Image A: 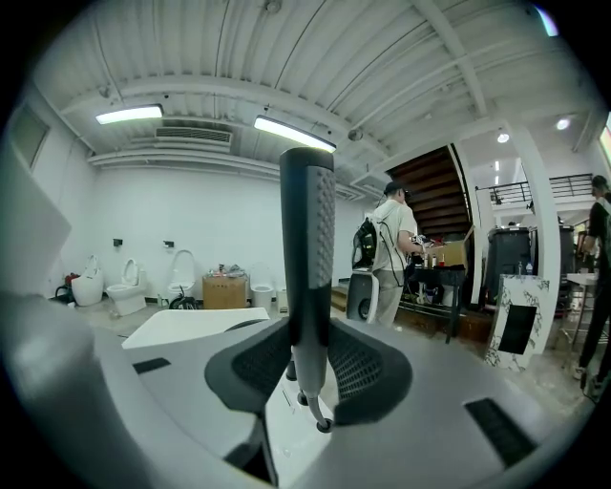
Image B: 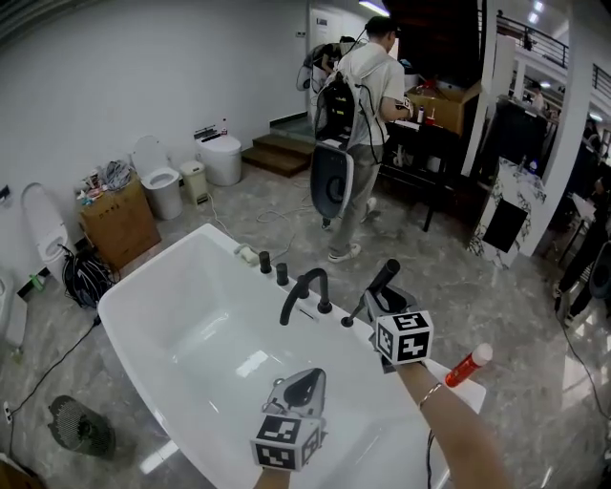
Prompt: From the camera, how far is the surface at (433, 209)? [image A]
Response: The camera is 3.28 m from the surface at (433, 209).

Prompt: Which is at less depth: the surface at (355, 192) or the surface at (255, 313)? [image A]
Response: The surface at (255, 313) sits closer.

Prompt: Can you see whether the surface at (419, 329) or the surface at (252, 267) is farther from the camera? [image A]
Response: The surface at (252, 267) is deeper.

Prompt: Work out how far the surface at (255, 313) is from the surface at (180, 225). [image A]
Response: Roughly 2.82 m.

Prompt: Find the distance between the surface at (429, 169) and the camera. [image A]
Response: Estimated at 2.44 m.

